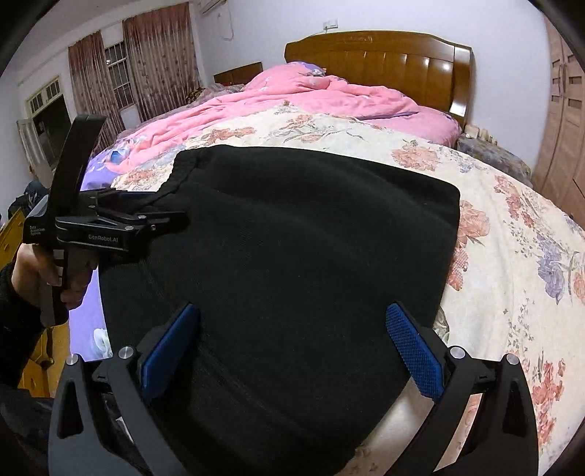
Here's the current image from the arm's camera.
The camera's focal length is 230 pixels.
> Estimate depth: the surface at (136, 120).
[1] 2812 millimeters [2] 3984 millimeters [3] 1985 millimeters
[1]
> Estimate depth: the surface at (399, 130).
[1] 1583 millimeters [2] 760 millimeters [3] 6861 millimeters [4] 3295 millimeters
[2]
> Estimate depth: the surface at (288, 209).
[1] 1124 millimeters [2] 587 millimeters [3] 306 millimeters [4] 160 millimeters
[4]
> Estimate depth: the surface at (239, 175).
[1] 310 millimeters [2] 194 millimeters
[2]
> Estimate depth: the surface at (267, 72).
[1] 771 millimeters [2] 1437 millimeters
[2]
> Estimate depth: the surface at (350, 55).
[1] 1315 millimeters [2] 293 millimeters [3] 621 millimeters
[1]
